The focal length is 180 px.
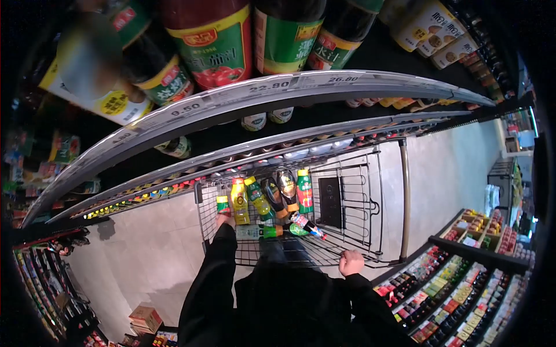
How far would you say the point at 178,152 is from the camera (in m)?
0.39

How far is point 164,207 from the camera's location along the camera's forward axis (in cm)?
119.0

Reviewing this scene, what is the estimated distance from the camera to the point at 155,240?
1268mm

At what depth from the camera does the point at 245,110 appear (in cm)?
20.4

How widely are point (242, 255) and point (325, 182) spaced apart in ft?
3.27

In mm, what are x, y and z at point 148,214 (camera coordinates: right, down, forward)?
(-1070, 303, 1198)

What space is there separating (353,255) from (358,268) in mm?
57

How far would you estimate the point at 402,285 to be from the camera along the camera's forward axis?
3.719 ft

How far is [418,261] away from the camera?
128.7 centimetres

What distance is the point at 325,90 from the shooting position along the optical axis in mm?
206

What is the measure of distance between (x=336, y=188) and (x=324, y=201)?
108mm

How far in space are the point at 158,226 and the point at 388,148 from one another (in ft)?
6.88

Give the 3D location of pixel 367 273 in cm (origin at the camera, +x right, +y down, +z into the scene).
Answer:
(85.3, 88.3, 131.6)

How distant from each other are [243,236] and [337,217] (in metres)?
0.45

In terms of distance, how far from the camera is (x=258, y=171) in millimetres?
868

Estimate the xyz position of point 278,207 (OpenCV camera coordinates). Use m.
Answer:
(0.013, 0.142, 0.865)

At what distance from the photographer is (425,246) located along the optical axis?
68.97 inches
